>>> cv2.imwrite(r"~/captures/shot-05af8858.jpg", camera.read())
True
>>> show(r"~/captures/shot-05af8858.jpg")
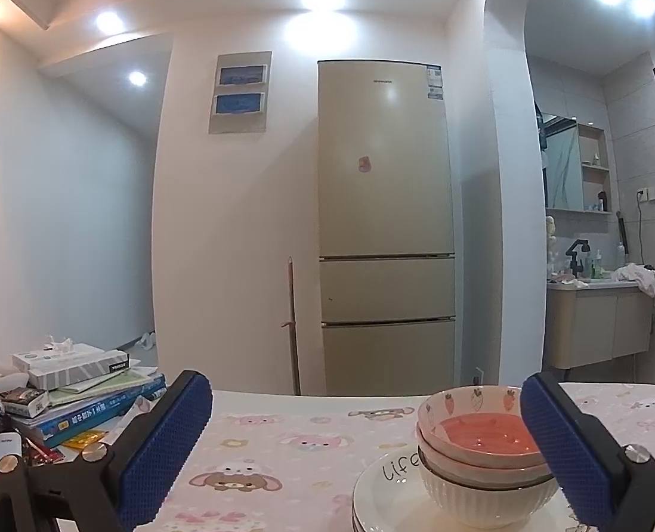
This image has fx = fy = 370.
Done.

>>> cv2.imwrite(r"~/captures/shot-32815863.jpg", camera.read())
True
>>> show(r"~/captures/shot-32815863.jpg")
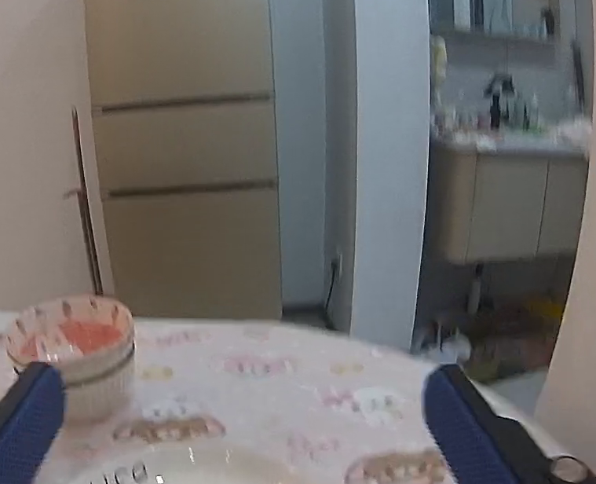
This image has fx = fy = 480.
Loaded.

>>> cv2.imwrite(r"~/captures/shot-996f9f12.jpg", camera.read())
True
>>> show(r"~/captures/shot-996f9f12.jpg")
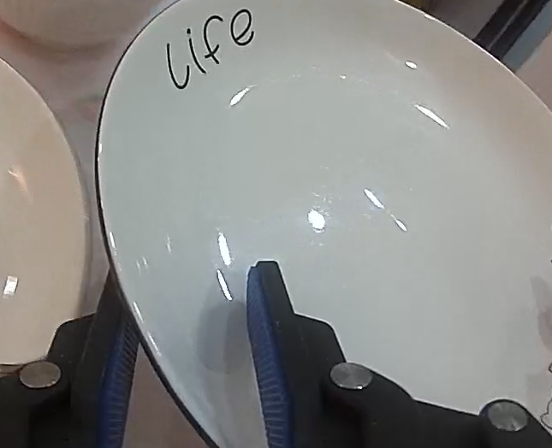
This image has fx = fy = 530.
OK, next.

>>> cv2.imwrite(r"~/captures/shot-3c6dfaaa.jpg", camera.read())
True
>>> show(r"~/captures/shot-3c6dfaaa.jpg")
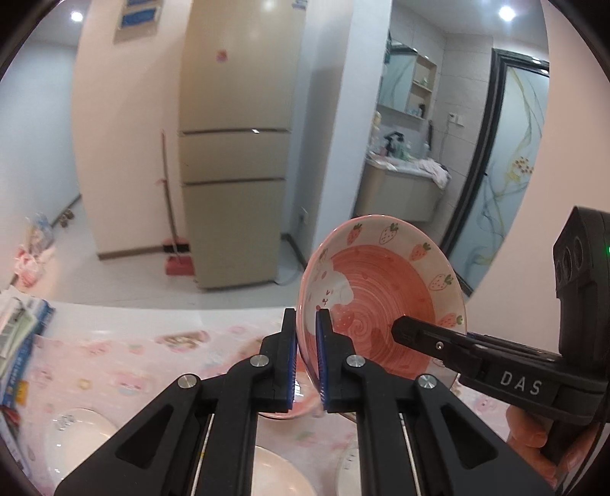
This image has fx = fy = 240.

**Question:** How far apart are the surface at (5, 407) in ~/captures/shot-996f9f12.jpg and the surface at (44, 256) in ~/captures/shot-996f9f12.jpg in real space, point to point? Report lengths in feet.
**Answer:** 0.4 feet

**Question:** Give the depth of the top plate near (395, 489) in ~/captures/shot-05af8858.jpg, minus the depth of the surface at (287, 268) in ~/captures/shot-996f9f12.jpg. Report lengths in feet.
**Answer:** 0.4 feet

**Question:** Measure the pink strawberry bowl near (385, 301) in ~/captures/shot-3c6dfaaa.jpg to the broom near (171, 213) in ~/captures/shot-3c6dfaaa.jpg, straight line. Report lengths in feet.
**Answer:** 4.6 feet

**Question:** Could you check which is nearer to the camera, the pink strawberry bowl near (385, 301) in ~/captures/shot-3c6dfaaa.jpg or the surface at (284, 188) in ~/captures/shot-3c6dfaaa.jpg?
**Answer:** The pink strawberry bowl near (385, 301) in ~/captures/shot-3c6dfaaa.jpg

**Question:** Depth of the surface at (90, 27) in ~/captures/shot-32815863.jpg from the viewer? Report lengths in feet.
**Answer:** 3.8 feet

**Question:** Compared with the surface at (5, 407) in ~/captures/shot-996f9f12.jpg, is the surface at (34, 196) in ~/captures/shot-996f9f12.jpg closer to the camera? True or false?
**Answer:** False

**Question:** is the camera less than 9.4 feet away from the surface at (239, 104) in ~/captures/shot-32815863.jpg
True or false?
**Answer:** True

